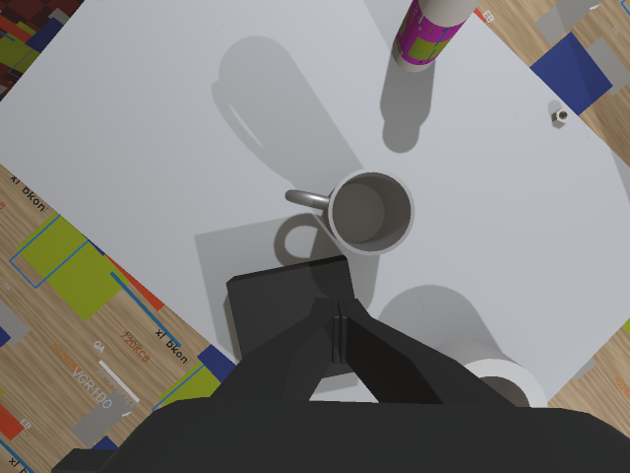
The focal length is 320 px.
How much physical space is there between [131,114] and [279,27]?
0.555 feet

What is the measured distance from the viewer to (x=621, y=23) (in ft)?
1.035

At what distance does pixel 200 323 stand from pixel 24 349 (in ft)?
0.606

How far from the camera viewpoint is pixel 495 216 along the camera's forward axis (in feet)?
1.066

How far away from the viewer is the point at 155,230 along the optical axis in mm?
320

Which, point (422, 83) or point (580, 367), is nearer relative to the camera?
point (422, 83)

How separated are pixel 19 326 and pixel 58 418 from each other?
0.105 metres

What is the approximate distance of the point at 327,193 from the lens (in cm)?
32.1

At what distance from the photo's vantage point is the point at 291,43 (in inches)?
12.22

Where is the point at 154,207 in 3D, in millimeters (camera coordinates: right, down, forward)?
(-163, -29, 319)

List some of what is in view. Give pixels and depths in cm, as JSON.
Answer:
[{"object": "nut", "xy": [564, 115], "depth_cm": 31.6}, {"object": "bottle", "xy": [428, 31], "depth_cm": 24.8}, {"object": "box", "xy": [285, 300], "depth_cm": 29.3}, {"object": "mug", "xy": [364, 210], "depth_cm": 31.8}]

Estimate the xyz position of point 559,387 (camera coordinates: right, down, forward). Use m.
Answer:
(0.262, 0.162, 0.338)

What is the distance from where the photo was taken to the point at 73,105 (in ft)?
1.021

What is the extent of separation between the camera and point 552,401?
0.341 meters

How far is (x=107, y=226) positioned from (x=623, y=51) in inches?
21.58

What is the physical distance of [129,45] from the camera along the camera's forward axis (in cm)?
30.8
